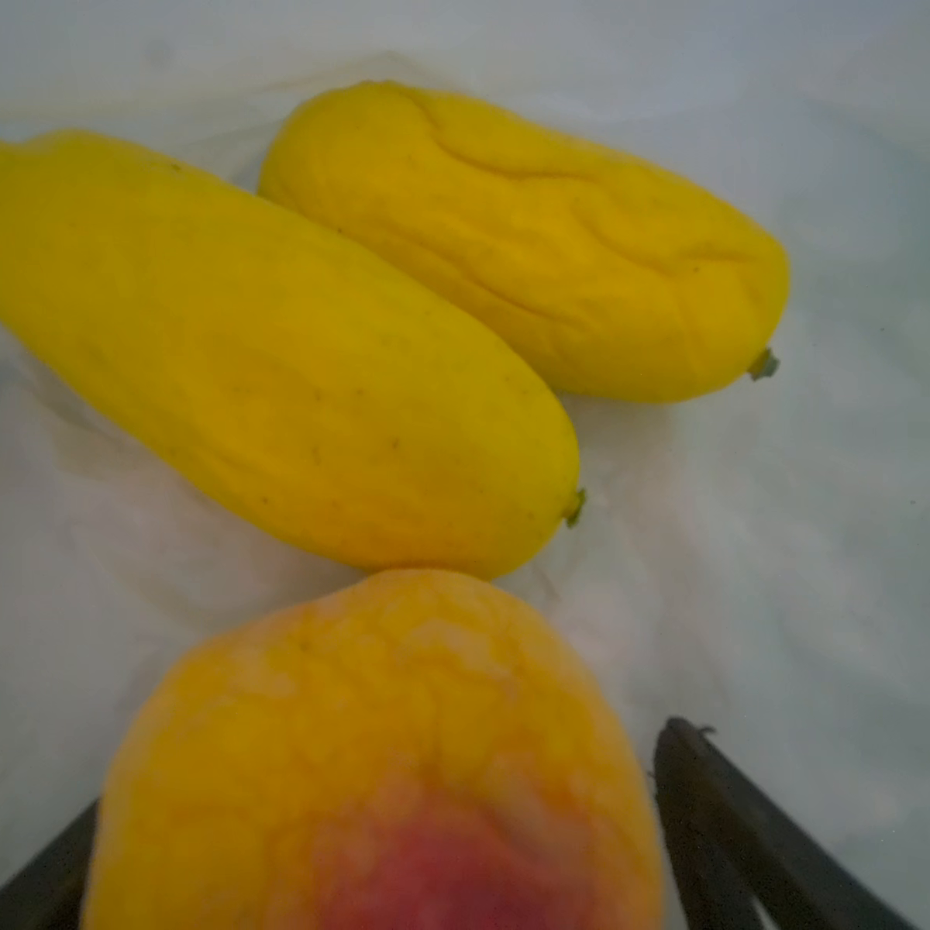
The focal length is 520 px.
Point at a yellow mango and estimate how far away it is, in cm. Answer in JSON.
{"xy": [621, 276], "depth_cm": 9.7}
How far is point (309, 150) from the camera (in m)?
0.101
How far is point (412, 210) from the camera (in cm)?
9.9
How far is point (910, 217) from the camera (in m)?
0.190
